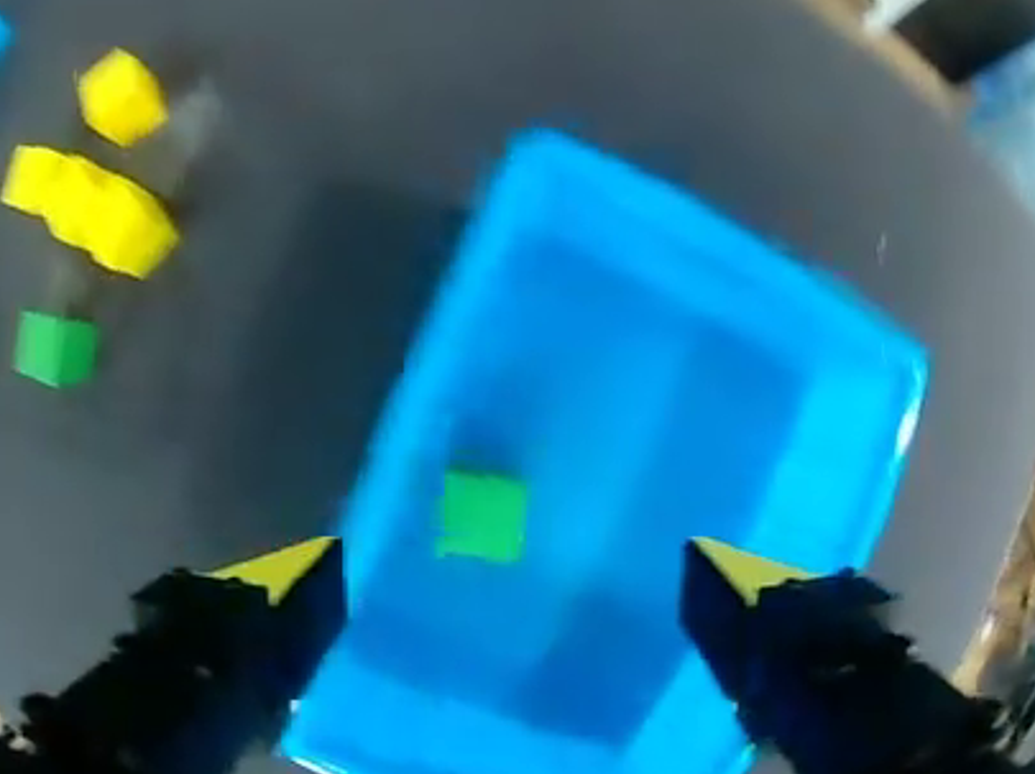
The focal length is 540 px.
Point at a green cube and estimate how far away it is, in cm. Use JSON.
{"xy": [484, 507], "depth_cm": 18.5}
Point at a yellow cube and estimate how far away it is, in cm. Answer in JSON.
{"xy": [121, 98], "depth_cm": 17.9}
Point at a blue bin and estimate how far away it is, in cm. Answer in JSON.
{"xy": [622, 353], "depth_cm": 22.1}
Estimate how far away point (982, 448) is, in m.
0.247
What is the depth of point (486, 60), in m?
0.222
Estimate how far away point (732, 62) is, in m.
0.233
